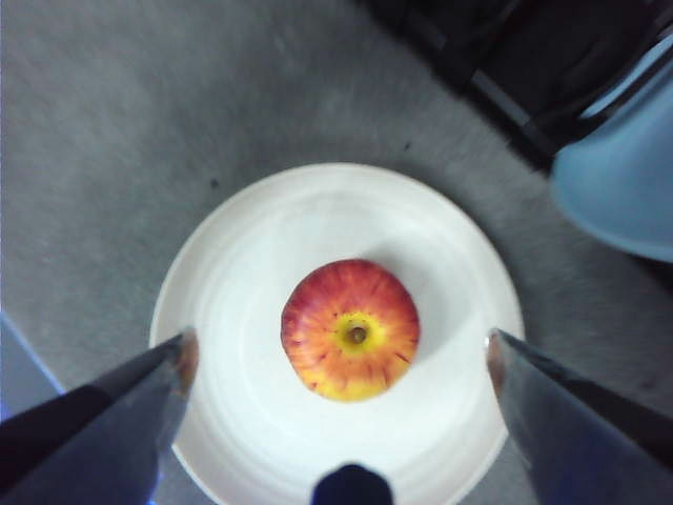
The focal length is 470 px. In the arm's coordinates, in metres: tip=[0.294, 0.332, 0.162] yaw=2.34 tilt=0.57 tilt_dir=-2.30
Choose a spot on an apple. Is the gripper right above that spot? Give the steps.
Apple: pixel (349, 329)
Where the gripper would land: (351, 343)
Gap right in the picture ≈ -0.001 m
Gap up in the picture ≈ 0.006 m
Picture right, in the arm's axes = (cos(yaw), sin(yaw)) = (cos(2.34), sin(2.34)) = (-0.696, 0.718)
Picture up, in the arm's axes = (-sin(yaw), cos(yaw)) = (-0.718, -0.696)
Move = gap right · picture right + gap up · picture up = -0.001 · (-0.696, 0.718) + 0.006 · (-0.718, -0.696) = (-0.004, -0.005) m
Goal = tip + move = (0.294, 0.332) + (-0.004, -0.005) = (0.290, 0.327) m
Length of the move = √((-0.004)² + (-0.005)²) = 0.006 m
Lined up (within 0.02 m)? 0.006 < 0.02, so yes
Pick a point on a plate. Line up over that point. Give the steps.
Plate: pixel (243, 268)
Where the gripper would land: (351, 343)
Gap right in the picture ≈ -0.064 m
Gap up in the picture ≈ 0.042 m
Picture right, in the arm's axes = (cos(yaw), sin(yaw)) = (cos(2.34), sin(2.34)) = (-0.696, 0.718)
Picture up, in the arm's axes = (-sin(yaw), cos(yaw)) = (-0.718, -0.696)
Move = gap right · picture right + gap up · picture up = -0.064 · (-0.696, 0.718) + 0.042 · (-0.718, -0.696) = (0.014, -0.075) m
Goal = tip + move = (0.294, 0.332) + (0.014, -0.075) = (0.308, 0.257) m
Length of the move = √(0.014² + (-0.075)²) = 0.076 m
Lined up already (within 0.02 m)? 0.076 ≥ 0.02, so no
